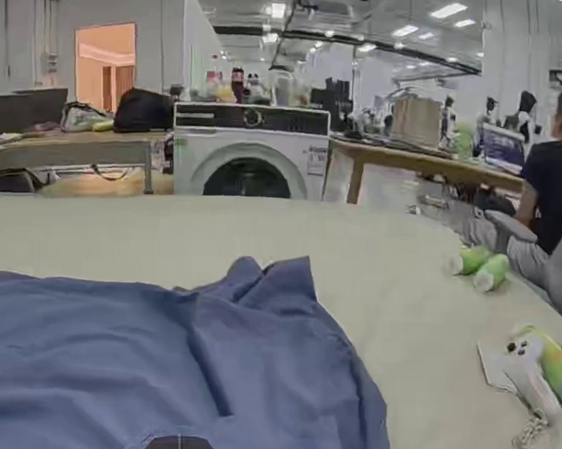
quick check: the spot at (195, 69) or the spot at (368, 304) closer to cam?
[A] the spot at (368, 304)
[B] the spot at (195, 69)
[A]
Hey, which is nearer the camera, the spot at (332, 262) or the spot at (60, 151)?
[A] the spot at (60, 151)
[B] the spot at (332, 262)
[B]
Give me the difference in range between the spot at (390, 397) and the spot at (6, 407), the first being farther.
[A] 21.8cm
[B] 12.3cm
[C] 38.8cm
[B]
